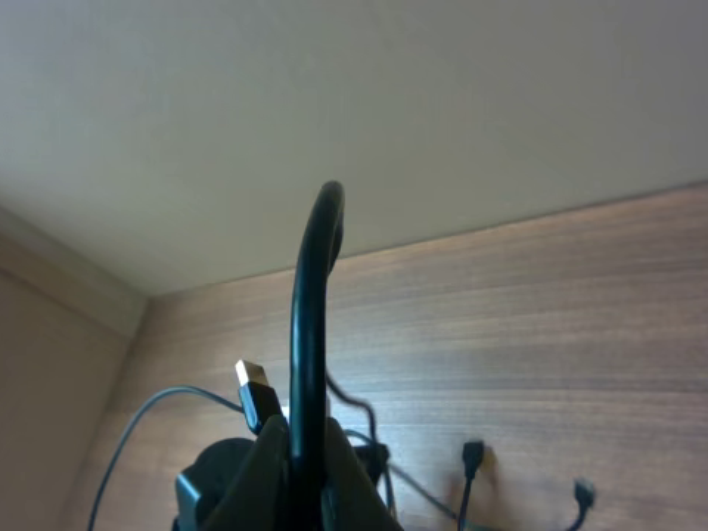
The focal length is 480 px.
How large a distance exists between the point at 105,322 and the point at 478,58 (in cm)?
91.6

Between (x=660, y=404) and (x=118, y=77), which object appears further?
(x=118, y=77)

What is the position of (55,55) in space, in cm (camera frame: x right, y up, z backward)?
(-35.1, 24.8, -52.5)

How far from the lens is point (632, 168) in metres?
0.561

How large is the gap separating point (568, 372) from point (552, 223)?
0.198 m

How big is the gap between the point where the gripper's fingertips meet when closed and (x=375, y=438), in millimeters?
544

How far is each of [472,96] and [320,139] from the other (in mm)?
183

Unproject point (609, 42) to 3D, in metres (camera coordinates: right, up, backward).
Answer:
(0.223, 0.196, -0.440)

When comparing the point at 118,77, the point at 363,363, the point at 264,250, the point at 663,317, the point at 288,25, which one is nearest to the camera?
the point at 288,25

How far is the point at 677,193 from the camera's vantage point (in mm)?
569

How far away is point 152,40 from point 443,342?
0.494 m

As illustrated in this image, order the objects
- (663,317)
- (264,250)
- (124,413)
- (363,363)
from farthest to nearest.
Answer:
1. (124,413)
2. (264,250)
3. (363,363)
4. (663,317)

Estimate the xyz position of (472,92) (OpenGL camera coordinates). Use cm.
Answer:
(12.0, 17.7, -50.2)

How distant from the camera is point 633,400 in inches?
19.09

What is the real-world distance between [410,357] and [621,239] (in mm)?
283

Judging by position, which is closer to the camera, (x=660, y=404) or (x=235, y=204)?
(x=660, y=404)

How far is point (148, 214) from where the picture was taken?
0.793 metres

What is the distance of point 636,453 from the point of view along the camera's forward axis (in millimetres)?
462

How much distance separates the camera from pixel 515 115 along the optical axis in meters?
0.521

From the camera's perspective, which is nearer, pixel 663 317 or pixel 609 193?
pixel 663 317

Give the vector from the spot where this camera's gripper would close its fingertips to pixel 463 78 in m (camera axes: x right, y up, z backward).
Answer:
(0.119, 0.222, -0.397)

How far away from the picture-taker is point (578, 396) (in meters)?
0.512

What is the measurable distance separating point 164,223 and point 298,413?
0.808 meters

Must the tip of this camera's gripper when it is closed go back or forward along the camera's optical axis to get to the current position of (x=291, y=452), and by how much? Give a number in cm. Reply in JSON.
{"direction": "back", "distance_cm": 1.8}

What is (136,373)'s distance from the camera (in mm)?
972

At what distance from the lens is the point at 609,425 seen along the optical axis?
483 mm

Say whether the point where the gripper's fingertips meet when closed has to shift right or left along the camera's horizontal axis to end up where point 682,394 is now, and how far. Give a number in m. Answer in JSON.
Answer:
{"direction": "right", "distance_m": 0.309}
